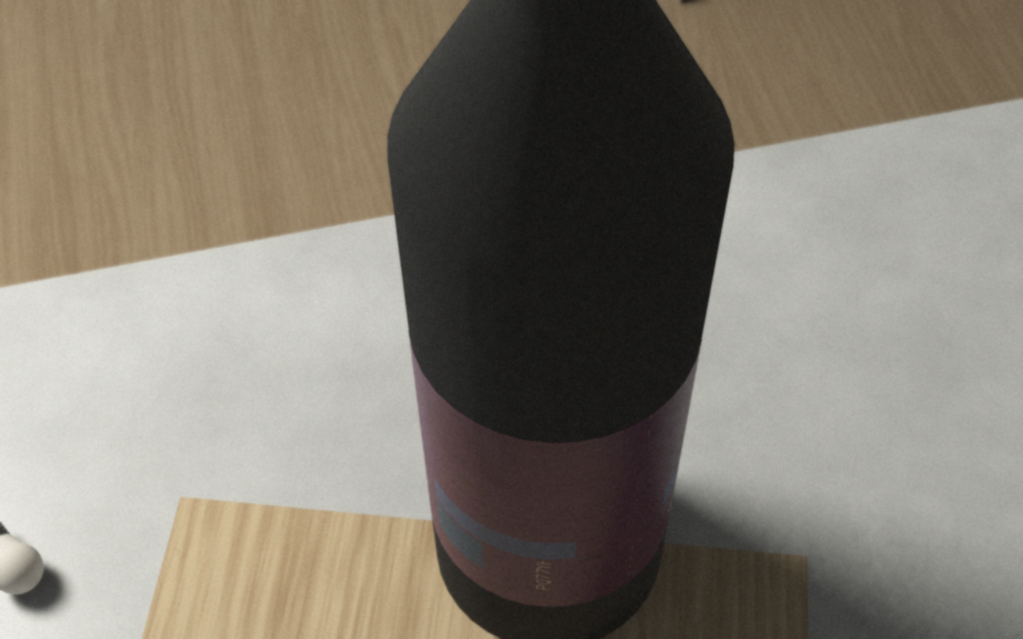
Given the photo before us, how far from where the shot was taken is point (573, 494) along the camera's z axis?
16.45 inches

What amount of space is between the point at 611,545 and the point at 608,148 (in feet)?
0.594

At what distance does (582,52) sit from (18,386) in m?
0.372

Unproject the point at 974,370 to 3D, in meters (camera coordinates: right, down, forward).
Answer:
(0.195, 0.021, 0.588)

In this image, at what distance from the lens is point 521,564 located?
460 millimetres

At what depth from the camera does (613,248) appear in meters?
0.326

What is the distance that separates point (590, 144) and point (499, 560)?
19.4 centimetres

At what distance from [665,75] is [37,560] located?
33.3 centimetres

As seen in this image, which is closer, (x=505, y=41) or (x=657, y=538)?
(x=505, y=41)

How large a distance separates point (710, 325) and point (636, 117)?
0.297m

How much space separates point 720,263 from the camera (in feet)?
2.038

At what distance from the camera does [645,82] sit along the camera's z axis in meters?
0.313

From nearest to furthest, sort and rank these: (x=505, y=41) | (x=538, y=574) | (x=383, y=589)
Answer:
(x=505, y=41)
(x=538, y=574)
(x=383, y=589)

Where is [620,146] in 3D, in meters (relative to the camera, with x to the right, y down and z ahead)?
(0.025, -0.039, 0.315)

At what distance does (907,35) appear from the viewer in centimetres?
179.0

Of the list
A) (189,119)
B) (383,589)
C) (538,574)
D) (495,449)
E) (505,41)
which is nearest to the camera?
(505,41)

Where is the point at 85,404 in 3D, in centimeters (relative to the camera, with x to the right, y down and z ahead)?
(-17.8, 3.6, 58.2)

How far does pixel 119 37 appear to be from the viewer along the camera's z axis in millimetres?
1801

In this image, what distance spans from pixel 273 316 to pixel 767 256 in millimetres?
220

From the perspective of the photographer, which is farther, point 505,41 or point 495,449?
point 495,449

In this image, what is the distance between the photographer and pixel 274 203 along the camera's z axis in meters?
1.641

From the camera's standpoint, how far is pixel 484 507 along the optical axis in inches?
17.20

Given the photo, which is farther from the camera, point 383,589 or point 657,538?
point 383,589
